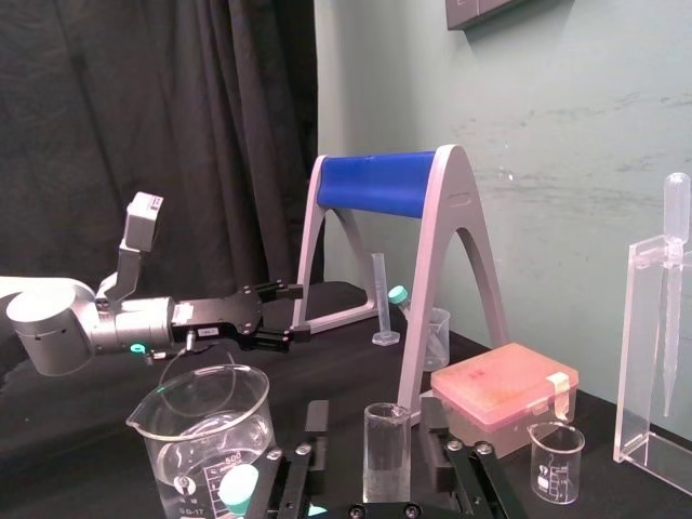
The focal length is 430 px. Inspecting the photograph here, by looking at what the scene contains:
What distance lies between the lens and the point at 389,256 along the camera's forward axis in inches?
49.11

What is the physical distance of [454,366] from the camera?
17.28 inches

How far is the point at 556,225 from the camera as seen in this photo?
0.75 meters

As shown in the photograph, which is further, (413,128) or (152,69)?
(152,69)

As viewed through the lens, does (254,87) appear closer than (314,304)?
No

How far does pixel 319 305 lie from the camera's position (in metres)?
0.81

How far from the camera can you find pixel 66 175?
44.46 inches

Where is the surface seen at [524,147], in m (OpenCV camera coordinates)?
(0.318, -0.217, 0.772)

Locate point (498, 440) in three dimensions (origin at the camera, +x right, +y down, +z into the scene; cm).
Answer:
(13.1, 15.3, 37.2)

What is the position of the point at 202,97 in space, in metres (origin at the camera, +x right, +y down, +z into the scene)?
(-0.390, -0.446, 1.120)

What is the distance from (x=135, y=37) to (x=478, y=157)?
3.054ft

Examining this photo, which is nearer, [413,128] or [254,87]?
[254,87]

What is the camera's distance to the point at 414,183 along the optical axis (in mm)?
445

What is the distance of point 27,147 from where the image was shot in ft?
3.58

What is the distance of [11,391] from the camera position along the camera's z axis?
0.60 metres

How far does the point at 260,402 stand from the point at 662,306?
32.1 centimetres

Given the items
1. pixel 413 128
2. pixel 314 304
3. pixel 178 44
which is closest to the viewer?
pixel 314 304

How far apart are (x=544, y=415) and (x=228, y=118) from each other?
3.210 feet

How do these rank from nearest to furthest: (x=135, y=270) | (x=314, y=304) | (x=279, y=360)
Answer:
(x=135, y=270)
(x=279, y=360)
(x=314, y=304)

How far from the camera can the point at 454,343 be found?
600 mm

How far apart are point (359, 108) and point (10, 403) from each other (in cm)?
104.1

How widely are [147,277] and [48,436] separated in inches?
32.11

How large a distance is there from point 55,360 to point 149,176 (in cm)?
87.0
